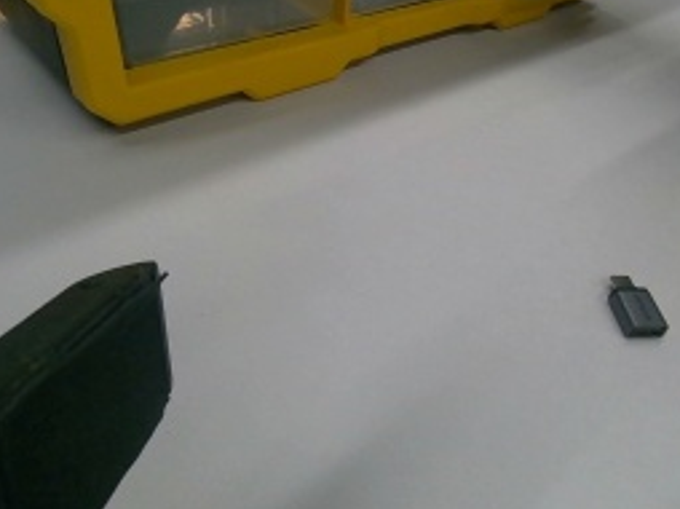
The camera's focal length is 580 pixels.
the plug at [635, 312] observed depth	20cm
